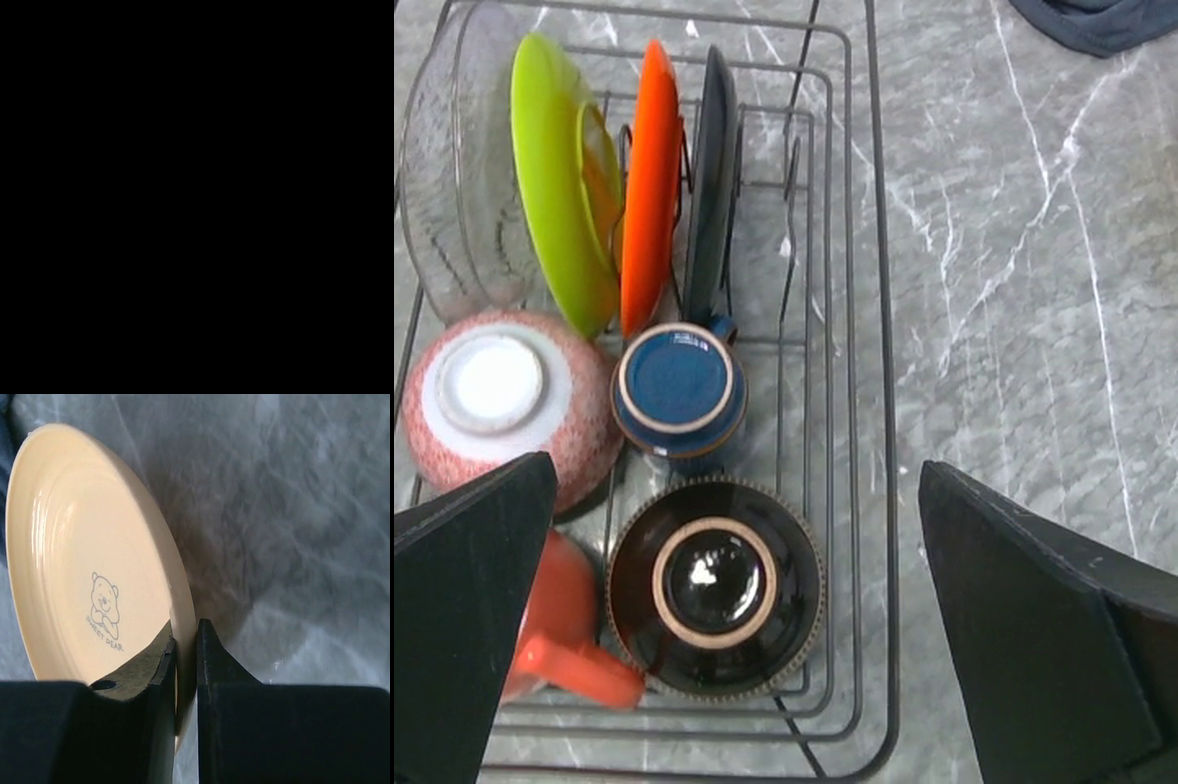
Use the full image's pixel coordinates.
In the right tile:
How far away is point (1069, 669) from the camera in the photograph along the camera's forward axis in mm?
78

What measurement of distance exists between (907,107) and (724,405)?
313mm

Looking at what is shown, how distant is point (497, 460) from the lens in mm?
291

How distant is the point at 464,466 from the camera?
29.0cm

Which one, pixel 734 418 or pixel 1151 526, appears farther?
pixel 1151 526

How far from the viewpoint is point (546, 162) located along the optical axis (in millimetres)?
268

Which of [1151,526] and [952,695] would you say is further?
[1151,526]

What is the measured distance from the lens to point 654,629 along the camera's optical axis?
276 millimetres

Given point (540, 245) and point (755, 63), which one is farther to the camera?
point (755, 63)

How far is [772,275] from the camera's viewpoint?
0.416 meters

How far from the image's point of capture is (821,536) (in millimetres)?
368

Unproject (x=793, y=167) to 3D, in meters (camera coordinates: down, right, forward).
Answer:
(-0.153, 0.005, 0.438)

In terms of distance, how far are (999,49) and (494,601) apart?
21.20 inches

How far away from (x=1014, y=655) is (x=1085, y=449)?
1.133 ft

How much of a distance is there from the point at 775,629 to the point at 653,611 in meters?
0.055

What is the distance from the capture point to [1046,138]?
47.9 centimetres

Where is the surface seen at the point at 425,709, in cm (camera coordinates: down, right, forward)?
(4.7, -5.4, 9.2)
